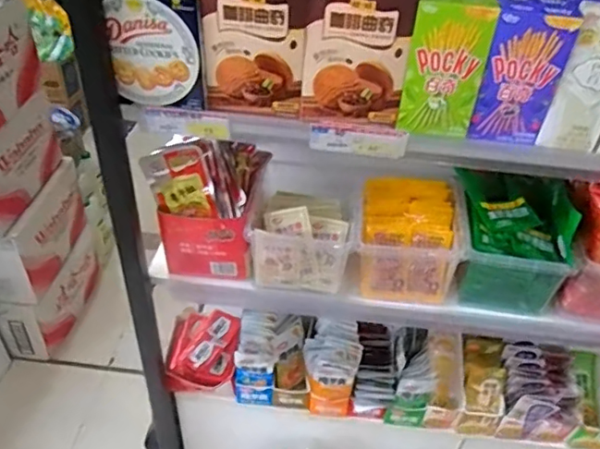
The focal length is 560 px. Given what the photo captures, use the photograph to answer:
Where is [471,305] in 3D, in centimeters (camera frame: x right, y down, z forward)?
(26.5, 12.6, 87.6)

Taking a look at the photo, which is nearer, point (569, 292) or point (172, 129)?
point (172, 129)

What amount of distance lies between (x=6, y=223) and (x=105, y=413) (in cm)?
55.9

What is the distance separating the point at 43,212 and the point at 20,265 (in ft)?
0.49

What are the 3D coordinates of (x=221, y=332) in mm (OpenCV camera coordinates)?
(-157, 215, 1117)

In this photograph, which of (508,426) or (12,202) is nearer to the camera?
(508,426)

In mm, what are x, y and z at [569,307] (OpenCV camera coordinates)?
(402, 124, 844)

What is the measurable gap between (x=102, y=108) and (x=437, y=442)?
35.56 inches

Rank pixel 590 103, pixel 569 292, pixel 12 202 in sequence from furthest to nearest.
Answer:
pixel 12 202, pixel 569 292, pixel 590 103

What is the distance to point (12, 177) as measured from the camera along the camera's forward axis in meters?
1.36

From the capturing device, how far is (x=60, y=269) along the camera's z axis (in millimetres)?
1590

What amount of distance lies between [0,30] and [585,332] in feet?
4.29

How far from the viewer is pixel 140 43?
2.094ft

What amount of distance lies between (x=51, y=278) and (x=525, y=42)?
4.487 feet

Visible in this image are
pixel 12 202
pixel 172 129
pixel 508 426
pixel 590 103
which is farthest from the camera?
pixel 12 202

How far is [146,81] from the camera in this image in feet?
2.20

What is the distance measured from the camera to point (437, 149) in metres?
0.68

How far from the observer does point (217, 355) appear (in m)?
1.07

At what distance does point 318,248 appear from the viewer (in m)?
0.85

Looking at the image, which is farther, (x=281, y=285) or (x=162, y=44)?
(x=281, y=285)

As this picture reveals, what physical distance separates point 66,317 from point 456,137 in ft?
4.41

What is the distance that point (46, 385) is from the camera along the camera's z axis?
153.6 centimetres

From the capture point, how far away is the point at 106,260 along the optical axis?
1918 millimetres
